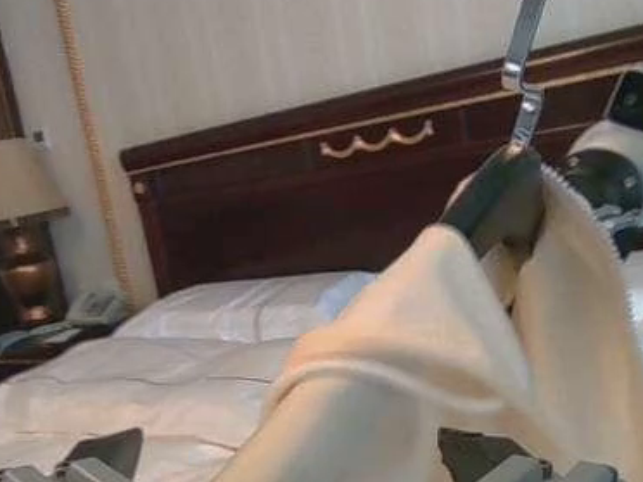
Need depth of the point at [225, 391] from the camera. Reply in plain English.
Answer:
About 1.2 m.
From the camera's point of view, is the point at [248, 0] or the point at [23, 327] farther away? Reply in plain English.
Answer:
My answer is the point at [23, 327].
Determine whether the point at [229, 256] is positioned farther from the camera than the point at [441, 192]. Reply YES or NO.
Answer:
YES
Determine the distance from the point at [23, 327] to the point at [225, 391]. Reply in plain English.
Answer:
Close to 1.7 m.
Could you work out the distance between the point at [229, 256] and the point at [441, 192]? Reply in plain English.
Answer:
Around 0.8 m, point to point.
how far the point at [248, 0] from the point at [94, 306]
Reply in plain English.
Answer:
1.2 m
